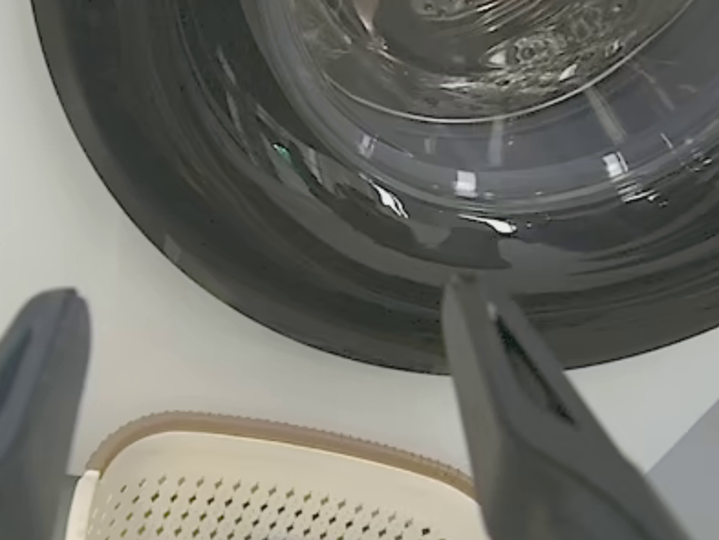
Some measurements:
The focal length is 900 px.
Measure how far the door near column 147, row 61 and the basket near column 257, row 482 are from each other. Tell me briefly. About 29 centimetres, straight-line.
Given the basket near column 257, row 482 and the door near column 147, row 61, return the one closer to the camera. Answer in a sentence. Pretty sure it's the door.
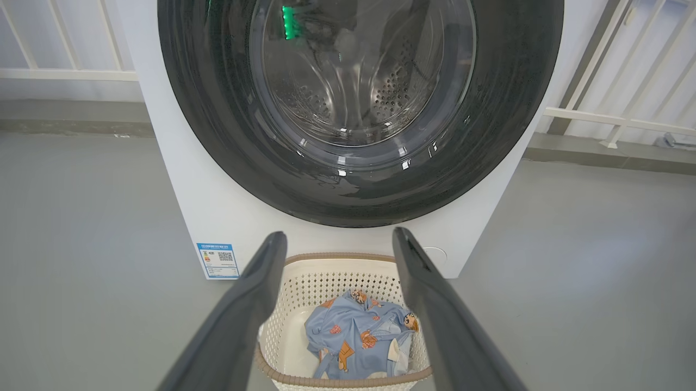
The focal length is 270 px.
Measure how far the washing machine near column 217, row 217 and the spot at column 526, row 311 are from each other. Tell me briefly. About 67 centimetres, straight-line.
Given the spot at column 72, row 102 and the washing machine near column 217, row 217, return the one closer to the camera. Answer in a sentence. Pretty sure it's the washing machine near column 217, row 217.
